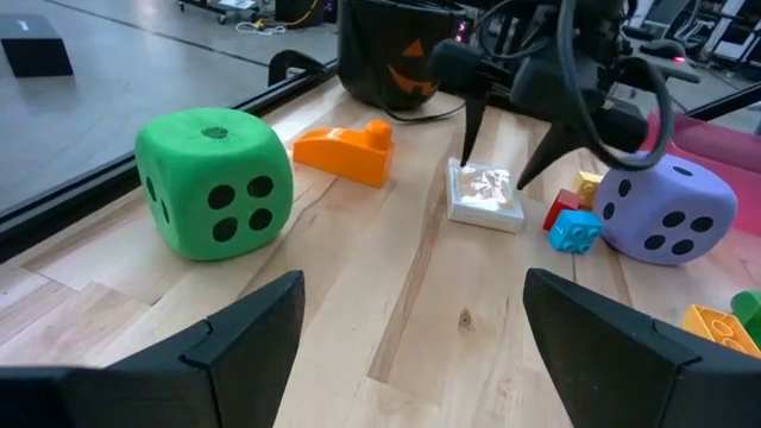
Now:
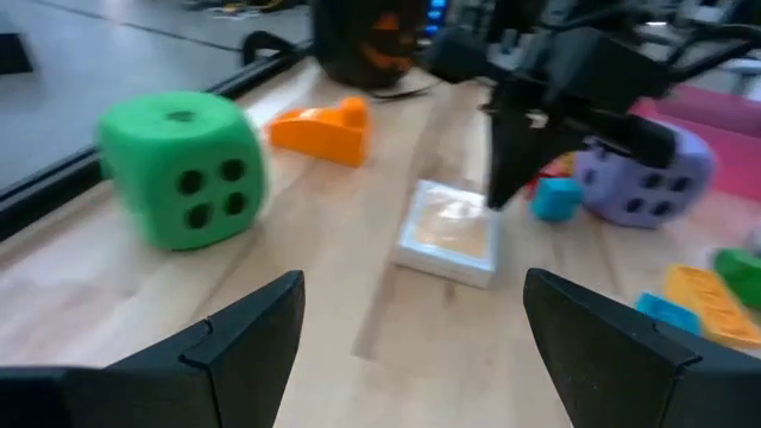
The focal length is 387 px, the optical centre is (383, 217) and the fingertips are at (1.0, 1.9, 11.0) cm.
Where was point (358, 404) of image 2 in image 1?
[370, 426]
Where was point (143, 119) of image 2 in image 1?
[179, 134]
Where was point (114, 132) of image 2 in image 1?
[151, 144]
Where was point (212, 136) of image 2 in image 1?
[243, 153]
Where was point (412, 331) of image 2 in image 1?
[426, 357]
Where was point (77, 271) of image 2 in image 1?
[105, 276]
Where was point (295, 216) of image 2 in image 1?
[316, 234]
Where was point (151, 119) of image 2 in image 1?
[186, 134]
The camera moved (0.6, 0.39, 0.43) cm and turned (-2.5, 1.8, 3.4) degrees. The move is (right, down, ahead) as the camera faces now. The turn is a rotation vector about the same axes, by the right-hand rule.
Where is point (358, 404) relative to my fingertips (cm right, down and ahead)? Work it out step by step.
Same point in image 1: (370, 426)
Lens distortion: small
Corrected for the turn = (370, 426) rotated by (2.5, -1.8, -3.4) degrees = (370, 406)
Parallax in x = 370 - 358 = 12 px
Pixels from centre = 370 - 383 = -13 px
Depth = (focal length × move right - pixels from centre × move ahead) / parallax = (387 × 0.6 - (-13) × 0.43) / 12 = (232.2 - (-5.59)) / 12 = 237.79 / 12 = 19.8 cm
Right of the camera = (x - centre x) × depth / focal length = (358 - 383) × 19.8 / 387 = -1.3 cm
Down from the camera = (y - centre y) × depth / focal length = (404 - 217) × 19.8 / 387 = 9.6 cm
From the fingertips = (right, down, depth) - fingertips = (-1.3, 9.6, 19.8) - (1.0, 1.9, 11.0) = (-2.3, 7.7, 8.8) cm
Between the fingers? no
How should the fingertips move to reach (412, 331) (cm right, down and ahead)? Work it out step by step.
Same point in image 1: (426, 357)
Lens distortion: small
Corrected for the turn = (426, 357) rotated by (2.5, -1.8, -3.4) degrees = (421, 335)
Parallax in x = 421 - 412 = 9 px, too small to triangulate
Estimated depth ≈ 22.8 cm
Right of the camera = (x - centre x) × depth / focal length = (412 - 383) × 22.8 / 387 = 1.7 cm
Down from the camera = (y - centre y) × depth / focal length = (331 - 217) × 22.8 / 387 = 6.7 cm
From the fingertips = (right, down, depth) - fingertips = (1.7, 6.7, 22.8) - (1.0, 1.9, 11.0) = (0.7, 4.8, 11.8) cm
Between the fingers? no
